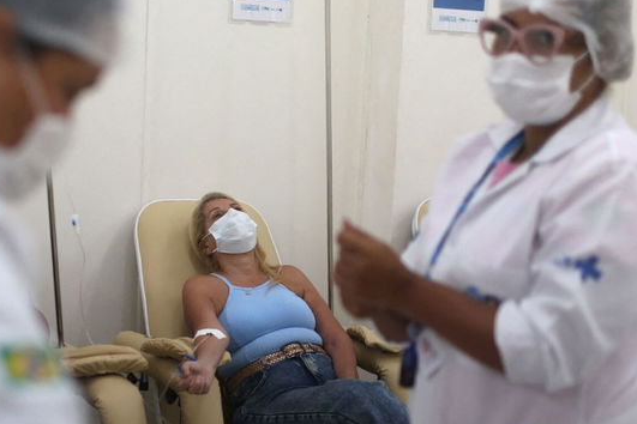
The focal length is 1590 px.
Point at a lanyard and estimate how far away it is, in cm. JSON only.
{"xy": [436, 254], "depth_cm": 271.1}
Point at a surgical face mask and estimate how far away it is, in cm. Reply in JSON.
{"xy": [25, 152], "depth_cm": 174.0}
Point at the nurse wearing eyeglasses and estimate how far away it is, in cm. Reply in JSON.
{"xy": [536, 238], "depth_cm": 252.7}
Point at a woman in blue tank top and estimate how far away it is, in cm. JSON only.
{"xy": [284, 363], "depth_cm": 401.0}
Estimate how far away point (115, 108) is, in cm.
443.3
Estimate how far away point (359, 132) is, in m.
4.822
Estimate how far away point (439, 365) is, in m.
2.647
